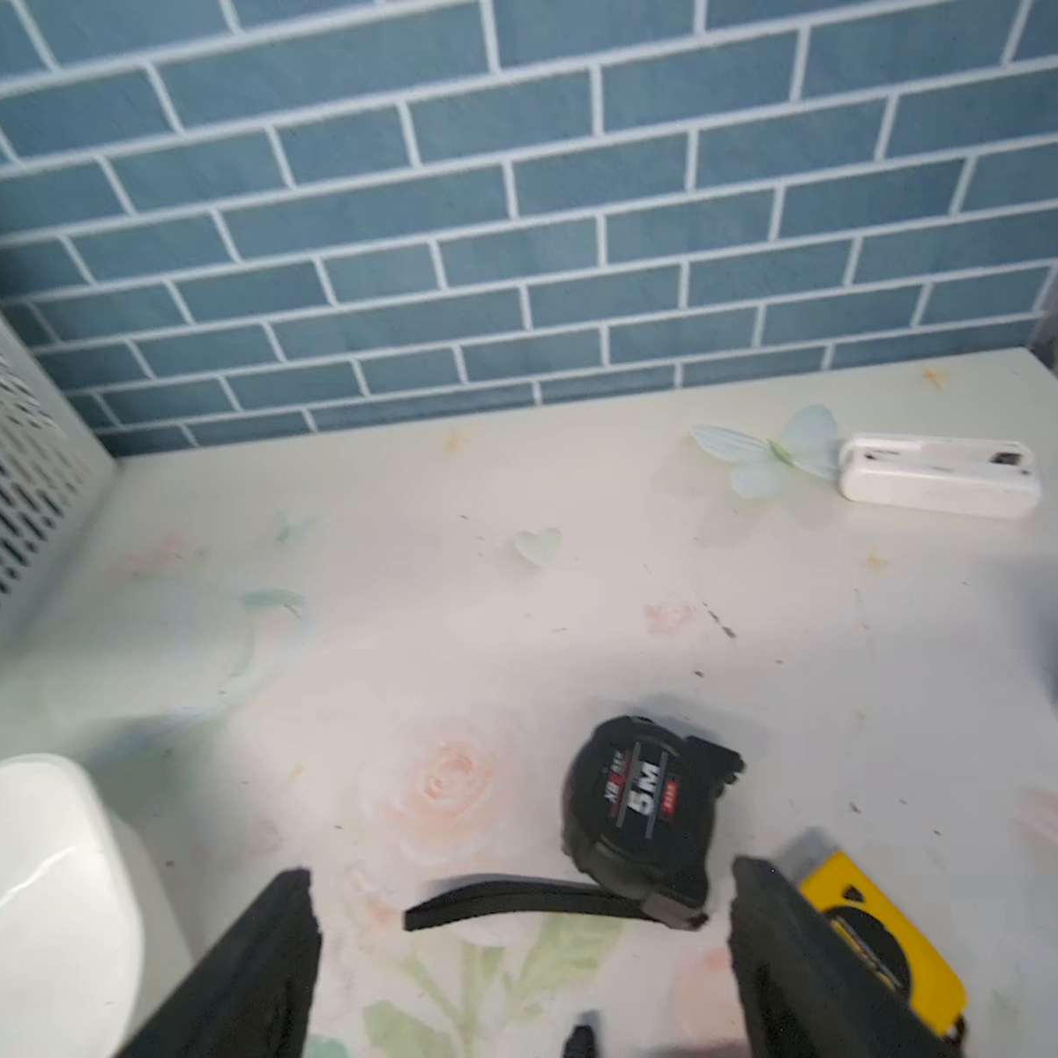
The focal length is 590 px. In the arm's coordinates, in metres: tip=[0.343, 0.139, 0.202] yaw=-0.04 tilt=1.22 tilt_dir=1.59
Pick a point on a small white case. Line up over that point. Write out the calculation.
Small white case: pixel (954, 475)
Where the gripper would land: (590, 1045)
Error right in the picture ≈ 0.244 m
Error up in the picture ≈ 0.255 m
Picture right, in the arm's axes = (cos(yaw), sin(yaw)) = (cos(-0.04), sin(-0.04)) = (0.999, -0.040)
Picture up, in the arm's axes = (-sin(yaw), cos(yaw)) = (0.040, 0.999)
Move = error right × picture right + error up × picture up = 0.244 × (0.999, -0.040) + 0.255 × (0.040, 0.999) = (0.254, 0.245) m
New position = tip + move = (0.343, 0.139) + (0.254, 0.245) = (0.597, 0.384) m
Distance to move = √(0.254² + 0.245²) = 0.353 m
Lined up already (within 0.02 m)? 0.353 ≥ 0.02, so no
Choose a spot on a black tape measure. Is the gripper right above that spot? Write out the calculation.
Black tape measure: pixel (643, 787)
Where the gripper would land: (590, 1045)
Error right in the picture ≈ 0.032 m
Error up in the picture ≈ 0.079 m
Picture right, in the arm's axes = (cos(yaw), sin(yaw)) = (cos(-0.04), sin(-0.04)) = (0.999, -0.040)
Picture up, in the arm's axes = (-sin(yaw), cos(yaw)) = (0.040, 0.999)
Move = error right × picture right + error up × picture up = 0.032 × (0.999, -0.040) + 0.079 × (0.040, 0.999) = (0.035, 0.078) m
New position = tip + move = (0.343, 0.139) + (0.035, 0.078) = (0.378, 0.217) m
Distance to move = √(0.035² + 0.078²) = 0.085 m
Lined up (within 0.02 m)? 0.085 ≥ 0.02, so no
